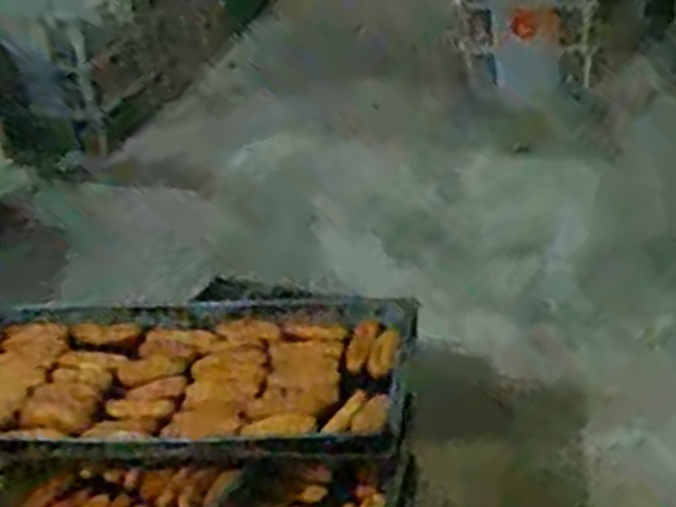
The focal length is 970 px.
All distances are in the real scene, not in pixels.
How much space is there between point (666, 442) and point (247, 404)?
935 millimetres

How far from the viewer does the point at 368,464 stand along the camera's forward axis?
1.534 m

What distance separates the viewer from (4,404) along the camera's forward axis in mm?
1709

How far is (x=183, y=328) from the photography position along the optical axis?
1.761 meters

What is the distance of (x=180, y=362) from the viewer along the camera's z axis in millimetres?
1713

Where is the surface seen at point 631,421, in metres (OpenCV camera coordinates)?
(0.628, 0.360, 2.016)

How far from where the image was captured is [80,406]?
1.661 m

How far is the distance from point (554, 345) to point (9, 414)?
3.638 feet

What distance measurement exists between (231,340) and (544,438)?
73.1 cm

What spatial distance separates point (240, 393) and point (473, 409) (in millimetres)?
595

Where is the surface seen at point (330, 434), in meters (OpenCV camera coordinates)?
(-0.012, 0.285, 1.521)

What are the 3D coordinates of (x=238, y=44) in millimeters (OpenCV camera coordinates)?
(-267, -569, 2745)

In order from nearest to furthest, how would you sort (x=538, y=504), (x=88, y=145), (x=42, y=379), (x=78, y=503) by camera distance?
(x=78, y=503)
(x=42, y=379)
(x=538, y=504)
(x=88, y=145)

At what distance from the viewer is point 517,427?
2.036 m

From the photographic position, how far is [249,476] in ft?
4.943

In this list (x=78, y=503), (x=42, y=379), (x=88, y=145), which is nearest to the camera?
(x=78, y=503)

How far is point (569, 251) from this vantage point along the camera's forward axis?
8.264 ft

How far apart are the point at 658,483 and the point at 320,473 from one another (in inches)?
31.87

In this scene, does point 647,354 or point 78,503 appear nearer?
point 78,503

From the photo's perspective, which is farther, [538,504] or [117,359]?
[538,504]

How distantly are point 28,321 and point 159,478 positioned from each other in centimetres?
55.1

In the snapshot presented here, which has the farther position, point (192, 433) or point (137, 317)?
point (137, 317)

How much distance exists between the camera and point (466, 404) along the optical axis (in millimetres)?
2021
